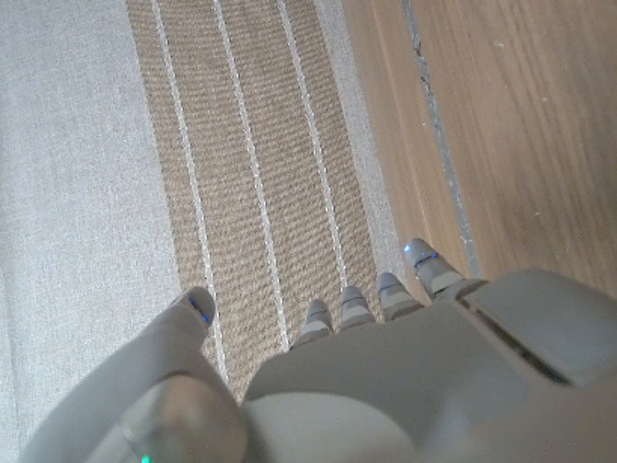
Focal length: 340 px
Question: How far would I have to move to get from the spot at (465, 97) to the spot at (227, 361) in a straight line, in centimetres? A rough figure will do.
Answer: 47cm

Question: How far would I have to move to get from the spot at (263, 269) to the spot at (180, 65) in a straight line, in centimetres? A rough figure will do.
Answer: 36cm

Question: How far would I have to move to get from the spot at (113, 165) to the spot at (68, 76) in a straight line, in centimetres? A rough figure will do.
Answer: 19cm

